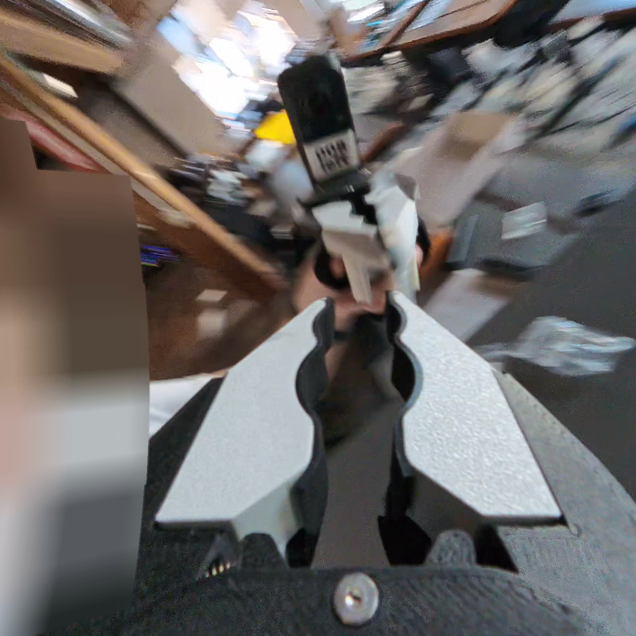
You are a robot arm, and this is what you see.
1. Depth reading at the spot at pixel (224, 213), in cm?
262.4
2. is the crumpled white packet near (399, 231) nearer to camera compared to the spot at pixel (419, 360)
Yes or no?
no
3. What's the distance from my viewpoint to the spot at pixel (355, 199), in cm?
27.5
4. how far the crumpled white packet near (399, 231) from the spot at pixel (355, 199)
[cm]
8.8
